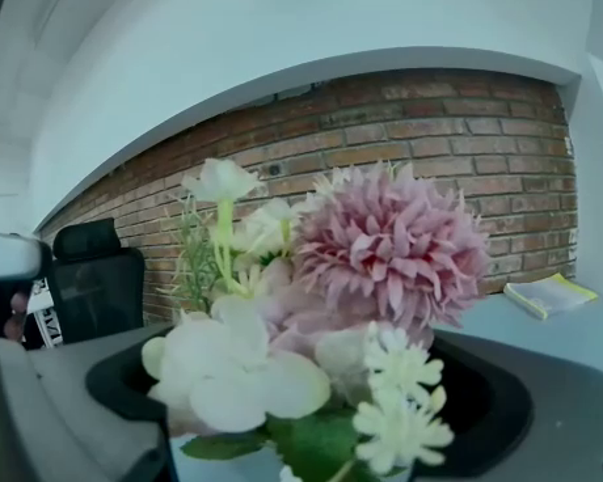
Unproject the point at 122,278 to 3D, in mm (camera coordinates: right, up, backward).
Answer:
(-765, -168, -666)

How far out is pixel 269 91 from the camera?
48.4 centimetres

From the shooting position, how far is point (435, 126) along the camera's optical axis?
0.45 metres

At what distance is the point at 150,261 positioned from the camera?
2.646 ft

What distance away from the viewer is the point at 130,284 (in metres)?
0.68

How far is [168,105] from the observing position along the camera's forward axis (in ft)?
1.63

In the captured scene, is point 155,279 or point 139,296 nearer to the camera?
point 139,296

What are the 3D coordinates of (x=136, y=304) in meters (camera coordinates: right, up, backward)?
(-0.699, -0.279, -0.677)

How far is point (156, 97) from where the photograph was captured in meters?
0.51

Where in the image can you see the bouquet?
[382,252]

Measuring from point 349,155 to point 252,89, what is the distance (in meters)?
0.34

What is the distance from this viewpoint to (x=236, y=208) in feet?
2.10

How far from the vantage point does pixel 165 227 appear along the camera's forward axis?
2.442 feet

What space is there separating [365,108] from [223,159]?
0.48 metres

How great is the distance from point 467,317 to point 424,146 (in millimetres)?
468

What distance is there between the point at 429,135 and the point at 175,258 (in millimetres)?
1014

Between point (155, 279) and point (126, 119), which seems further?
point (155, 279)

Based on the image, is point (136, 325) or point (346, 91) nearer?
point (346, 91)
